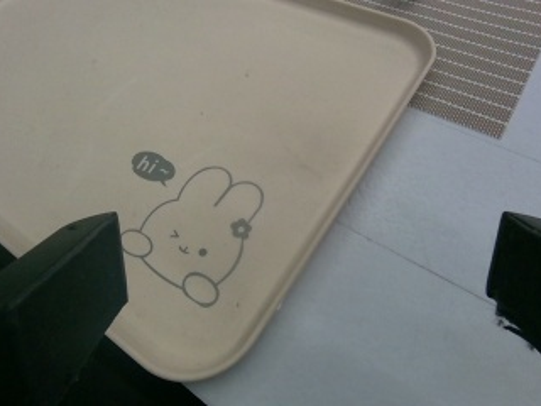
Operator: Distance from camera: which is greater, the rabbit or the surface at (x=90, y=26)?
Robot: The surface at (x=90, y=26)
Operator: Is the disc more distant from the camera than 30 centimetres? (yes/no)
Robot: There isn't a disc in this view.
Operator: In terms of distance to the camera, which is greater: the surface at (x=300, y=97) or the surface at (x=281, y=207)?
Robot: The surface at (x=300, y=97)
